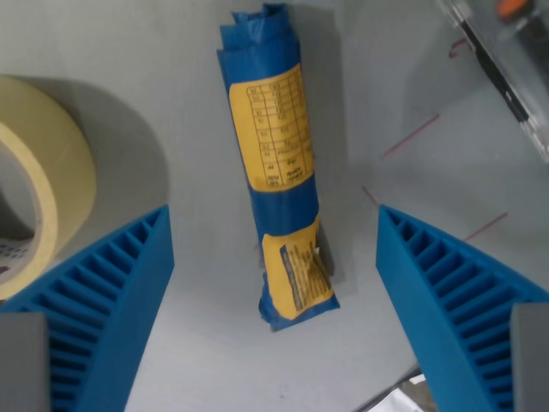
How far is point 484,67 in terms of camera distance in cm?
23.2

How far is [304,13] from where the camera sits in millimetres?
232

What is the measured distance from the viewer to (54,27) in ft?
0.777

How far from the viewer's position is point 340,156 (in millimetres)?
258

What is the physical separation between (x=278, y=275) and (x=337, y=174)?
0.059 meters

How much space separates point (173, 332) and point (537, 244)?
0.205 m

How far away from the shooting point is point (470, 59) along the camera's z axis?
0.239 metres

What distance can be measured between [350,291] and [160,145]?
12.9cm

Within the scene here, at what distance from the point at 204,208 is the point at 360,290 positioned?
9.7 cm

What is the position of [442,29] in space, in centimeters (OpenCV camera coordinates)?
(7.4, -8.1, 23.4)

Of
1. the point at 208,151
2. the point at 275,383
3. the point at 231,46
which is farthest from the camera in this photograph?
the point at 275,383

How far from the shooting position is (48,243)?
0.223 meters

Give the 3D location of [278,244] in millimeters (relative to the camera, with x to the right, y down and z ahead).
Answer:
(1, 15, 241)

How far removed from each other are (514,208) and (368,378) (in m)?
0.129

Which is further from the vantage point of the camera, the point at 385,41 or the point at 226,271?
the point at 226,271

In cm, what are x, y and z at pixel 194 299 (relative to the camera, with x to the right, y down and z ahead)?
(-4.7, 4.9, 29.1)

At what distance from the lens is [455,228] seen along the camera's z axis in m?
0.273

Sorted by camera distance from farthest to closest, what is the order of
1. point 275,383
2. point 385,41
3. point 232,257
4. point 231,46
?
point 275,383
point 232,257
point 385,41
point 231,46

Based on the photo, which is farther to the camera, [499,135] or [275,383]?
[275,383]

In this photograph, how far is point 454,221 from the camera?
27.1cm

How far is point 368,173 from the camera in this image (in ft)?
0.858

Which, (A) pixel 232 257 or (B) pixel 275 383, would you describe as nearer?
(A) pixel 232 257

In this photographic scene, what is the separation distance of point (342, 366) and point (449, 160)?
136 mm
